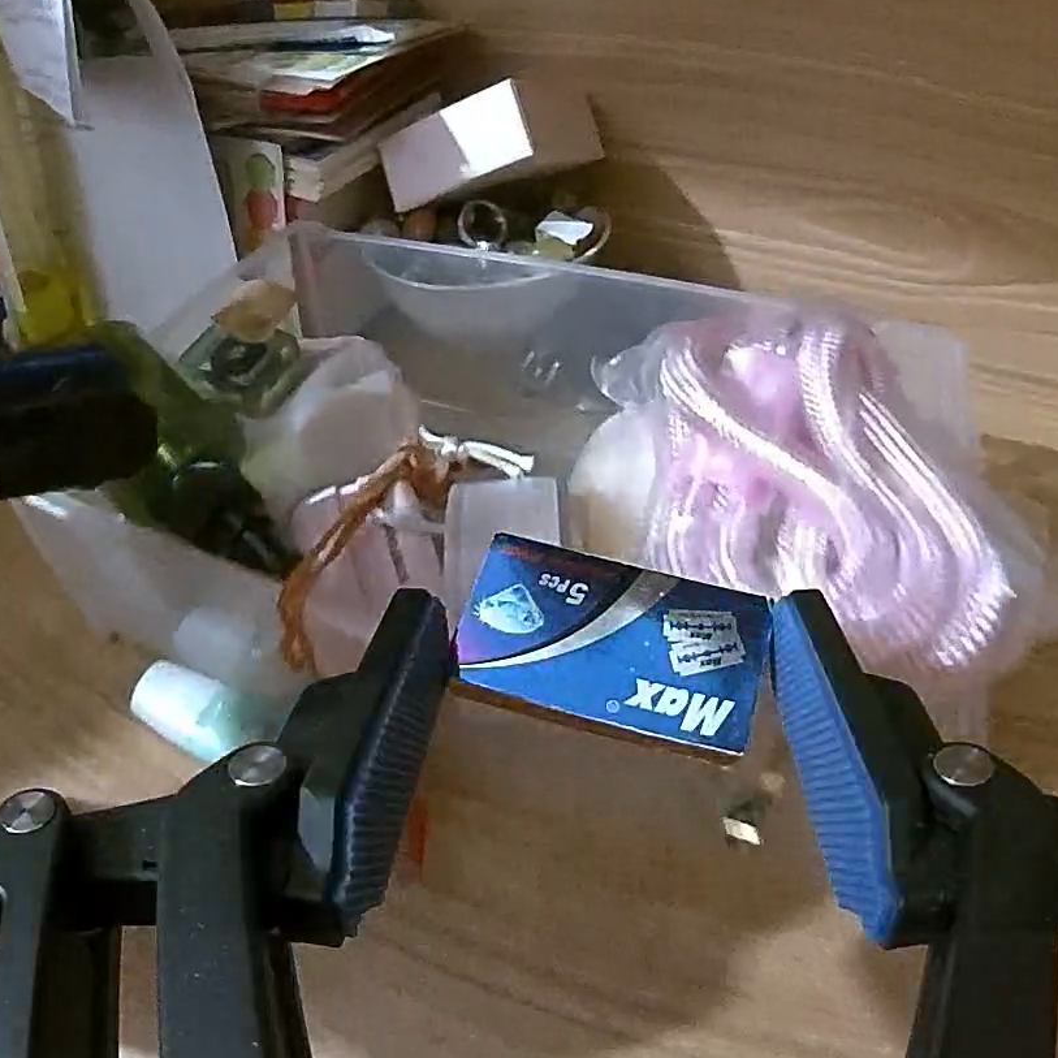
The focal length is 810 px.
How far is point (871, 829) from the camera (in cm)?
6.9
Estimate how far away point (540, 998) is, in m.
0.155
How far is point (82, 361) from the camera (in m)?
0.148
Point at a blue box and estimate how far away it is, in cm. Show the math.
Position in the image: (561, 631)
Edges: (466, 609), (762, 683)
Size in the image = sqrt((762 - 466)^2 + (683 - 609)^2) = 305 px
Actual size ≈ 4.7 cm
Distance = focal length * actual size / size in the image = 810 * 4.7 / 305 = 12.5 cm
